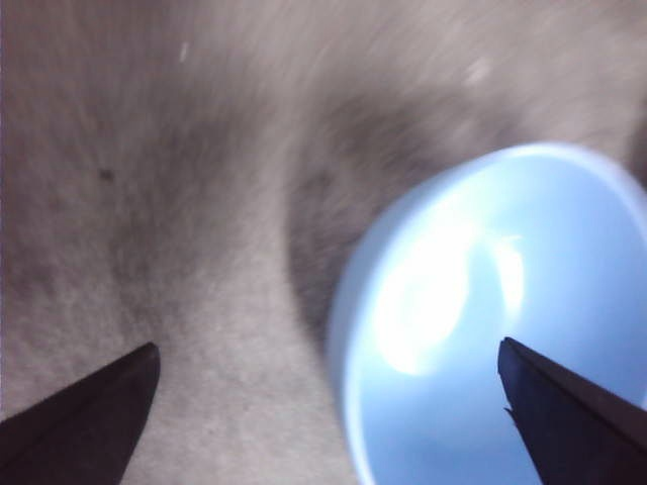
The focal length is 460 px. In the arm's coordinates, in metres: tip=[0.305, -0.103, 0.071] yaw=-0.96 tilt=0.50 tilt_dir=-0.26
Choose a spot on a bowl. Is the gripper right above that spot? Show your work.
Bowl: pixel (495, 323)
Going straight down, the gripper lands at: (277, 315)
Error right in the image: about 0.097 m
Error up in the image: about -0.010 m
Image right, in the arm's axes = (cos(yaw), sin(yaw)) = (cos(-0.96), sin(-0.96)) = (0.574, -0.819)
Image up, in the arm's axes = (-sin(yaw), cos(yaw)) = (0.819, 0.574)
Move = error right * image right + error up * image up = 0.097 * (0.574, -0.819) + (-0.010) * (0.819, 0.574) = (0.047, -0.085) m
Goal = tip + move = (0.305, -0.103) + (0.047, -0.085) = (0.352, -0.188) m
Length of the move = sqrt(0.047^2 + (-0.085)^2) = 0.097 m
Lined up (within 0.02 m)? 0.097 >= 0.02, so no
